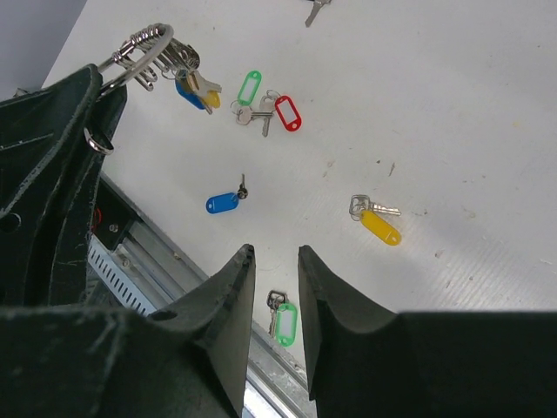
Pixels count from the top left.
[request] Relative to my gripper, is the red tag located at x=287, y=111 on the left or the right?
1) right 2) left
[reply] 1
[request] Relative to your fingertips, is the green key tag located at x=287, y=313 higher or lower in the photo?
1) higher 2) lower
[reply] 2
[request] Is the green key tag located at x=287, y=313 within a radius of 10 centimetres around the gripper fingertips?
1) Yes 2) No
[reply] 2
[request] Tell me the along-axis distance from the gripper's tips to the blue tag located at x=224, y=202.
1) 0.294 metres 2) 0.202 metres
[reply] 2
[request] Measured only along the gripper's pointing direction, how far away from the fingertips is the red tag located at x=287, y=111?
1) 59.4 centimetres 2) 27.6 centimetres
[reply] 2
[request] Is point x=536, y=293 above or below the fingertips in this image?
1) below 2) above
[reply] 1
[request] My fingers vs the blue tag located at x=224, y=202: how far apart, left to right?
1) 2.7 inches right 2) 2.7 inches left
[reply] 2
